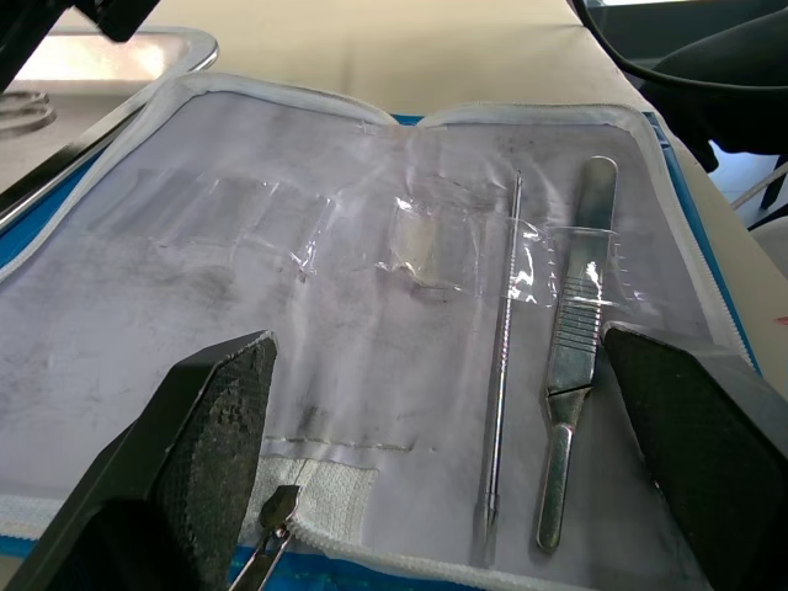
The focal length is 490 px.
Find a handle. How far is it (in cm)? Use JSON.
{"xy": [548, 532], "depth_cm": 7.9}
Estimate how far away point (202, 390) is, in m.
0.07
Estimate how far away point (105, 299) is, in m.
0.12
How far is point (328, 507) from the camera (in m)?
0.08
